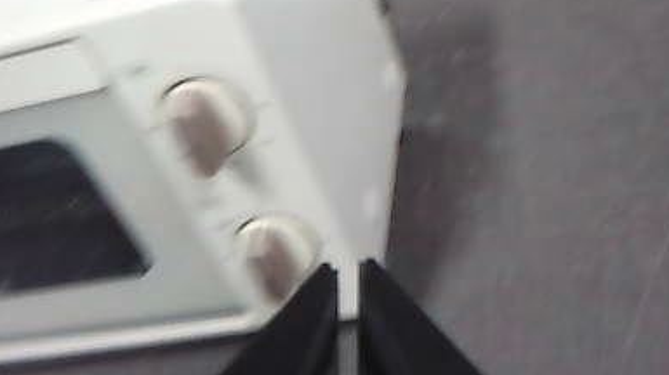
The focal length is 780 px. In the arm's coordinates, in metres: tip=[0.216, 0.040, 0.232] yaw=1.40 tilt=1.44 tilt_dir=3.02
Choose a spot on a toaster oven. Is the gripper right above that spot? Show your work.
Toaster oven: pixel (84, 129)
Spot straight below the gripper: below the image
Offset right in the image ≈ -0.131 m
Offset up in the image ≈ 0.184 m
Image right, in the arm's axes = (cos(yaw), sin(yaw)) = (cos(1.40), sin(1.40)) = (0.170, 0.985)
Image up, in the arm's axes = (-sin(yaw), cos(yaw)) = (-0.985, 0.170)
Move = offset right × image right + offset up × image up = -0.131 × (0.170, 0.985) + 0.184 × (-0.985, 0.170) = (-0.204, -0.098) m
New position = tip + move = (0.216, 0.040) + (-0.204, -0.098) = (0.012, -0.058) m
Distance to move = √((-0.204)² + (-0.098)²) = 0.226 m
Lined up (within 0.02 m)? 0.226 ≥ 0.02, so no
